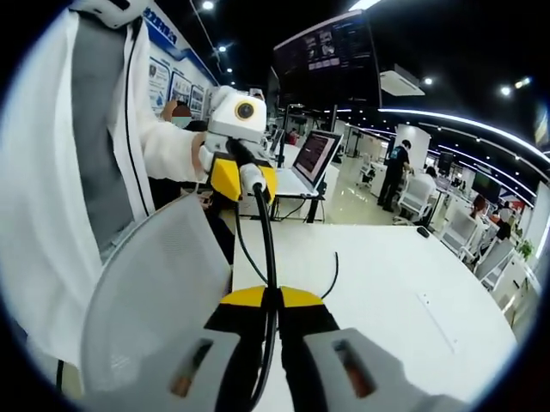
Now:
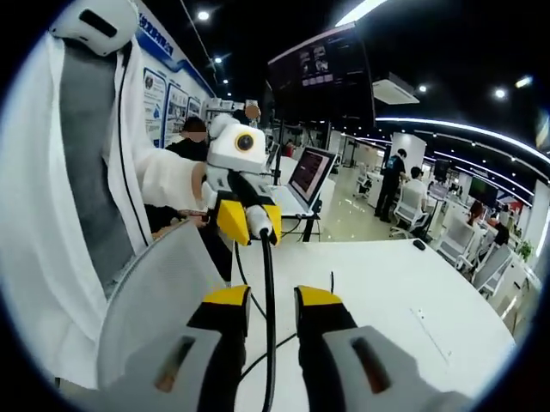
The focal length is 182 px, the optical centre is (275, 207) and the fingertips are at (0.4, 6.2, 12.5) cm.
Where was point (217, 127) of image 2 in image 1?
[219, 97]
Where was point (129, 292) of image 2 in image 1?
[126, 259]
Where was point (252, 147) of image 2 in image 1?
[252, 115]
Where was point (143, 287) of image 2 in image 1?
[141, 256]
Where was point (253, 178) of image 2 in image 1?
[253, 146]
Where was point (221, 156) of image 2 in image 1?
[221, 123]
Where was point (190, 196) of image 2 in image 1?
[189, 165]
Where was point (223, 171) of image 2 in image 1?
[223, 138]
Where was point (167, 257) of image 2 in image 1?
[168, 230]
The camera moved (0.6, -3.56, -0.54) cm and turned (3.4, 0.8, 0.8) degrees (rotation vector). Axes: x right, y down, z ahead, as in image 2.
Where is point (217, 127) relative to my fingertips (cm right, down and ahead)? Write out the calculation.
Same point in image 1: (219, 97)
Lens distortion: too large to triangulate
Depth by eye ≈ 22.3 cm
Right of the camera ≈ -7.8 cm
Down from the camera ≈ -11.0 cm
Offset = (right, down, depth) - fingertips = (-7.8, -11.0, 22.3) - (0.4, 6.2, 12.5) = (-8.2, -17.2, 9.8) cm
Is that point where the fingertips would close? no
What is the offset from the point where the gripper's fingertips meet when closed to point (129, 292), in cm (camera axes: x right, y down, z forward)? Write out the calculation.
Same point in image 1: (126, 259)
Lens distortion: too large to triangulate
Depth by eye ≈ 16.8 cm
Right of the camera ≈ -20.0 cm
Down from the camera ≈ 11.6 cm
Offset = (right, down, depth) - fingertips = (-20.0, 11.6, 16.8) - (0.4, 6.2, 12.5) = (-20.4, 5.4, 4.3) cm
Is that point where the fingertips would close? no
